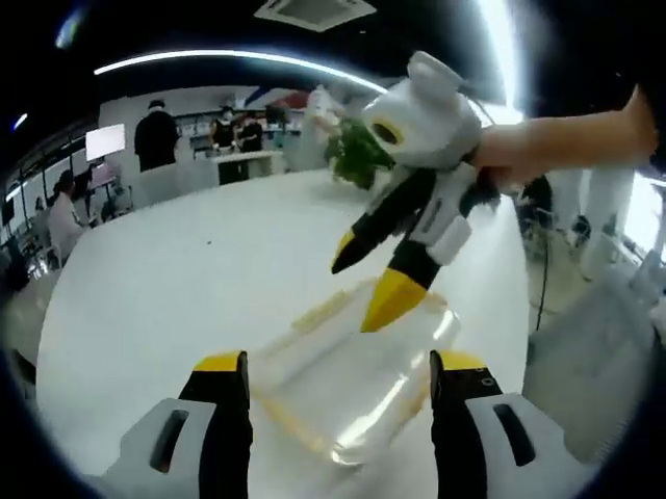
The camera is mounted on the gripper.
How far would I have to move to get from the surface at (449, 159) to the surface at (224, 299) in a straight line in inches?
Straight line: 12.5 in.

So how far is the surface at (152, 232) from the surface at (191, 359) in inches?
19.9 in or so.

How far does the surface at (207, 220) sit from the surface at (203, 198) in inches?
About 12.6 in.

